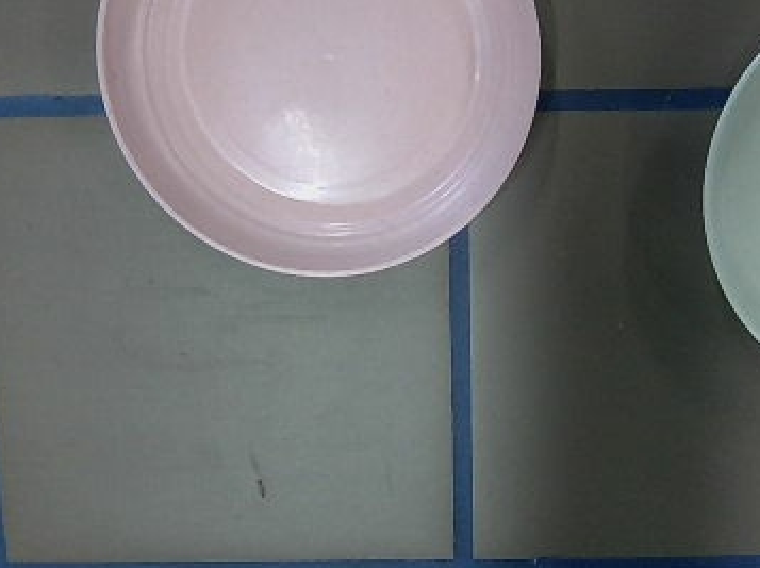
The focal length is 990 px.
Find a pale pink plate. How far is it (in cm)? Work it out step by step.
Location: (318, 22)
Endpoints: (98, 51), (537, 51)
Size in pixels = 537 - 98 = 439 px
Actual size ≈ 20.0 cm
Distance = focal length * actual size / size in pixels = 990 * 20.0 / 439 = 45.1 cm
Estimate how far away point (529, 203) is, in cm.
48.5
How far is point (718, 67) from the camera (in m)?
0.473
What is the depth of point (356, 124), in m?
0.474
